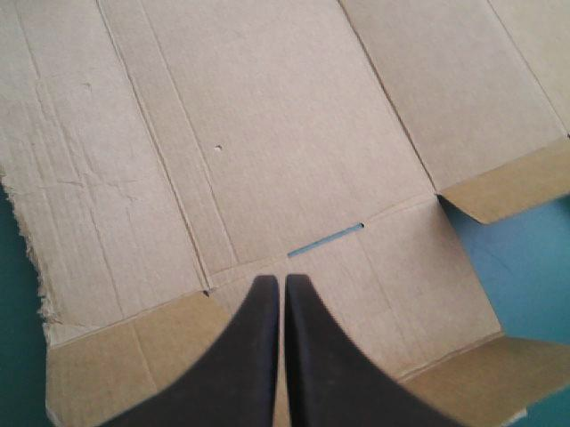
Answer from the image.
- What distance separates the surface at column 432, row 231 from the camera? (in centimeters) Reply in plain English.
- Depth: 31.6 cm.
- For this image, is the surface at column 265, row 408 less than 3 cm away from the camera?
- No.
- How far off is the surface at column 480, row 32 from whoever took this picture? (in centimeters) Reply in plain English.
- 35.6 cm from the camera.
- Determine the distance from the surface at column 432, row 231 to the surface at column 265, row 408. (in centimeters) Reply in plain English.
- They're about 27.6 cm apart.
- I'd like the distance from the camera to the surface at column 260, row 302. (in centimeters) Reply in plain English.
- I'd estimate 9.8 cm.
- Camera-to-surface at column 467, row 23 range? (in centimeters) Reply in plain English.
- Approximately 35.7 cm.
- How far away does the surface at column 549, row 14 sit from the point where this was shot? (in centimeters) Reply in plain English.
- Roughly 36.1 cm from the viewpoint.
